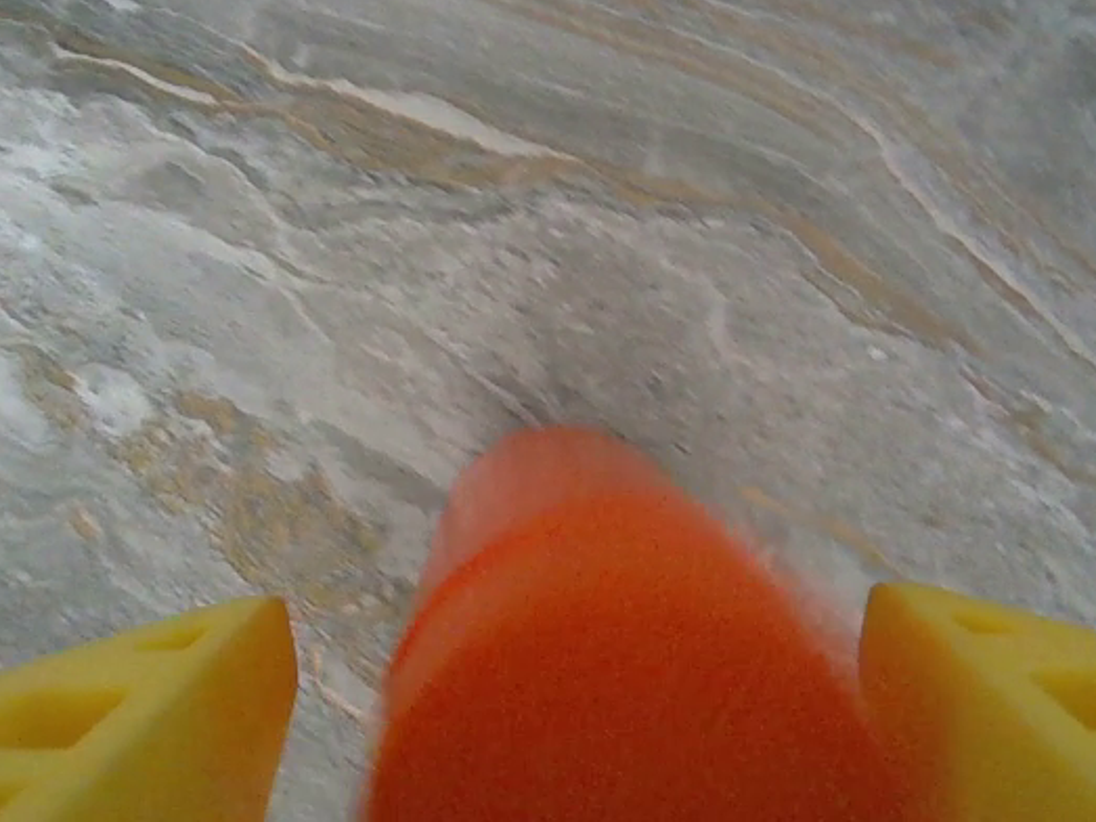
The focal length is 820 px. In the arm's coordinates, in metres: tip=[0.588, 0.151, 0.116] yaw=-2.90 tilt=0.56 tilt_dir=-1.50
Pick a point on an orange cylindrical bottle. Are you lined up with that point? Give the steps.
Orange cylindrical bottle: at (730, 718)
Where the gripper would land: (577, 629)
Gap right in the image ≈ 0.014 m
Gap up in the image ≈ -0.007 m
Image right, in the arm's axes = (cos(yaw), sin(yaw)) = (cos(-2.90), sin(-2.90)) = (-0.971, -0.239)
Image up, in the arm's axes = (-sin(yaw), cos(yaw)) = (0.239, -0.971)
Move = gap right * image right + gap up * image up = 0.014 * (-0.971, -0.239) + (-0.007) * (0.239, -0.971) = (-0.015, 0.003) m
Target = tip + move = (0.588, 0.151) + (-0.015, 0.003) = (0.573, 0.154) m
Distance to move = sqrt((-0.015)^2 + 0.003^2) = 0.015 m
Lined up (within 0.02 m)? 0.015 < 0.02, so yes
